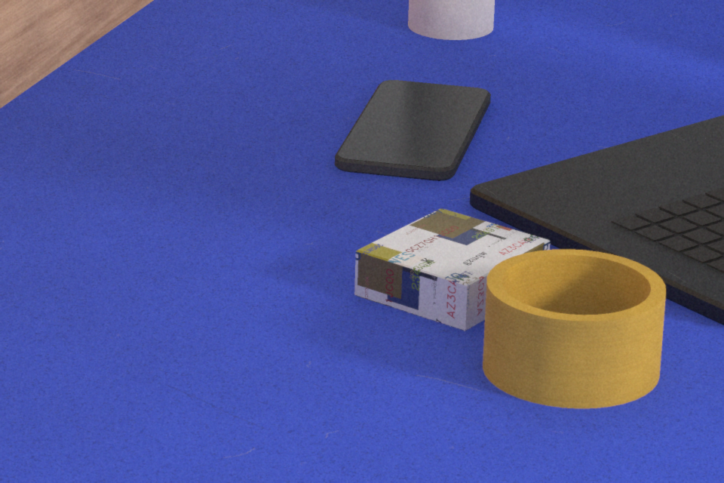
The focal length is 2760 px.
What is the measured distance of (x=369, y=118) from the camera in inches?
68.47

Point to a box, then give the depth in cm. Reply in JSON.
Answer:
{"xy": [439, 266], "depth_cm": 147.5}

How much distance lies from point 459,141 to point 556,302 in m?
0.274

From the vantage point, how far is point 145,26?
192.2 cm

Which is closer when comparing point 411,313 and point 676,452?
point 676,452

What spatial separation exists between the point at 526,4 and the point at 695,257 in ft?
1.625

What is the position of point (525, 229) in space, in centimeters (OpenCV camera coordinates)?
(9.4, -0.7, 159.0)

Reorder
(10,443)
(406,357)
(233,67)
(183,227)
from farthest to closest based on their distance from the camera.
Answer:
1. (233,67)
2. (183,227)
3. (406,357)
4. (10,443)

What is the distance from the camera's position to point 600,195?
1.617m

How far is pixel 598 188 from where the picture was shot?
1628 mm

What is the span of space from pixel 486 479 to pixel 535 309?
0.106 metres

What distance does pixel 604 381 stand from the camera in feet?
4.525

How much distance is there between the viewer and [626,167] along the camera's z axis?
1660mm

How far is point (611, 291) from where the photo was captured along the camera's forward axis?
1.442m

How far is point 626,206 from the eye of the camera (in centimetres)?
160.3

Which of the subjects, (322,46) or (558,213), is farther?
(322,46)

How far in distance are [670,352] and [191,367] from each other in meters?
0.251

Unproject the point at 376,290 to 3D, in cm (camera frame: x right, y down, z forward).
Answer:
(0.8, 2.6, 149.3)
